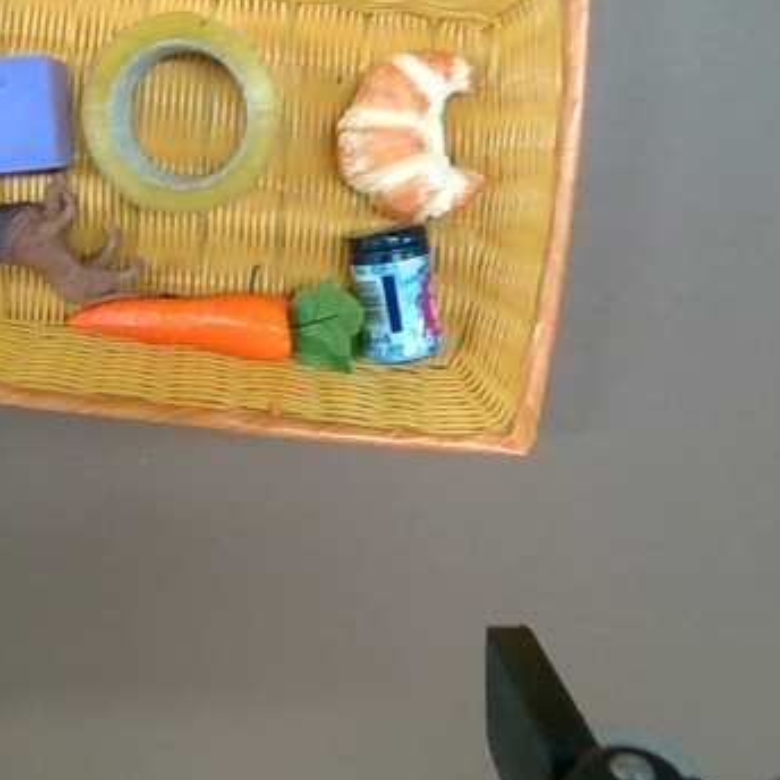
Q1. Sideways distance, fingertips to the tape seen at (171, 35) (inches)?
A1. Left 2.0 inches

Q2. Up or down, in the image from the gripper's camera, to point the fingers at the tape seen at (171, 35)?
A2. Up

